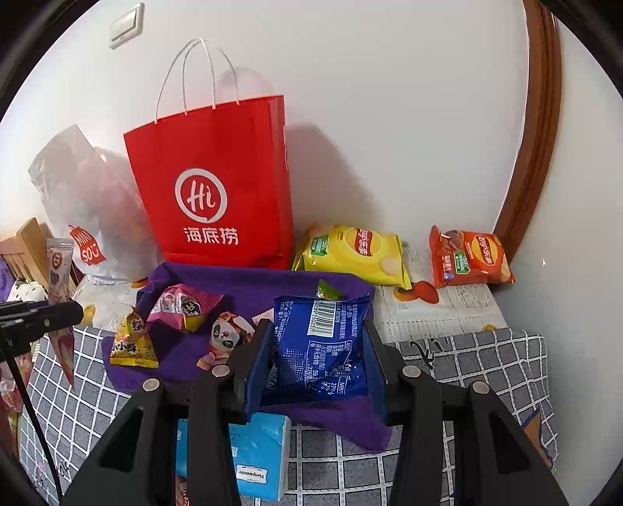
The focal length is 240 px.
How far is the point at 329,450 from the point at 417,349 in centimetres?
16.9

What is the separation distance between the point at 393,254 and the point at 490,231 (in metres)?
0.291

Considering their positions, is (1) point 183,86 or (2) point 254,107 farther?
(1) point 183,86

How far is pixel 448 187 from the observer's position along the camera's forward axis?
0.394 m

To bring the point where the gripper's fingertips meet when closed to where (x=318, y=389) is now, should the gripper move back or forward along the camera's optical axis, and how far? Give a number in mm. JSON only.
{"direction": "back", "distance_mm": 36}

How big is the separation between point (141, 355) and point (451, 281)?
0.497 metres

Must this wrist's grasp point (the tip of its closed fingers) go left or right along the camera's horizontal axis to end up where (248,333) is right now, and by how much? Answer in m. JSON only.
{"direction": "left", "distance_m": 0.074}

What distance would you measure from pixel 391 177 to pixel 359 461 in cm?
42.4

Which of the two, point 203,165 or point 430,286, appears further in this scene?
point 430,286

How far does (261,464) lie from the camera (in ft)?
0.473

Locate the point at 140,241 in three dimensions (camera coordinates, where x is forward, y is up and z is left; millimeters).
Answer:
(342, 42, 313)

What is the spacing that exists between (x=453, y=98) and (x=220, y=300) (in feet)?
1.680

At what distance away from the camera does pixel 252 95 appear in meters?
0.302

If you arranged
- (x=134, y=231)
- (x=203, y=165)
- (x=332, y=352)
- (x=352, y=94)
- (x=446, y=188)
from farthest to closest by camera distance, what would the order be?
(x=446, y=188) > (x=134, y=231) > (x=352, y=94) > (x=203, y=165) > (x=332, y=352)

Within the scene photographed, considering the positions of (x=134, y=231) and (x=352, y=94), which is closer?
(x=352, y=94)

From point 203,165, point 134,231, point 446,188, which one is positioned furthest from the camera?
point 446,188

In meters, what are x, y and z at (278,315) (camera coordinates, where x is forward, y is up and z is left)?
(0.119, -0.025, 0.019)

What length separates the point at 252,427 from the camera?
0.169 metres

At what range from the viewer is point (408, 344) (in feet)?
0.947

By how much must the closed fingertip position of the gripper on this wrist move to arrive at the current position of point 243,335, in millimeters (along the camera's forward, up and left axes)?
(112, -39, 79)

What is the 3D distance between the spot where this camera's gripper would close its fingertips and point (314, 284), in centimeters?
22.3

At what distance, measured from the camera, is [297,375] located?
3.75 inches

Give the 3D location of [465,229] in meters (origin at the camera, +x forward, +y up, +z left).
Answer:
(0.448, 0.078, -0.325)

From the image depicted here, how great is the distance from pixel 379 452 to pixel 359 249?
29.6 centimetres

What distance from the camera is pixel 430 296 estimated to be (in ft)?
1.203

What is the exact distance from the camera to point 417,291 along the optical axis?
1.231 feet

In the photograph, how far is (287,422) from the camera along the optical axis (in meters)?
0.181
